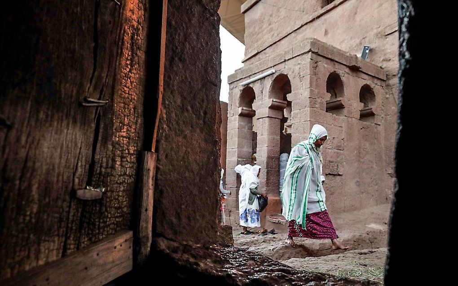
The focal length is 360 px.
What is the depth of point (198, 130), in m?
2.372
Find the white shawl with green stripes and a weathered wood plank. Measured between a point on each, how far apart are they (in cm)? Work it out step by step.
White shawl with green stripes: pixel (302, 177), depth ≈ 459.1 cm
Weathered wood plank: pixel (144, 206), depth ≈ 206.2 cm
Offset across the image ≈ 142.6 cm
Depth offset = 459.1 - 206.2 = 252.9 cm
Total distance = sqrt(offset across the image^2 + depth offset^2) = sqrt(142.6^2 + 252.9^2) = 290.3 cm
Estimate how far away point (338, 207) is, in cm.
581.3
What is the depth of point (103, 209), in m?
1.921
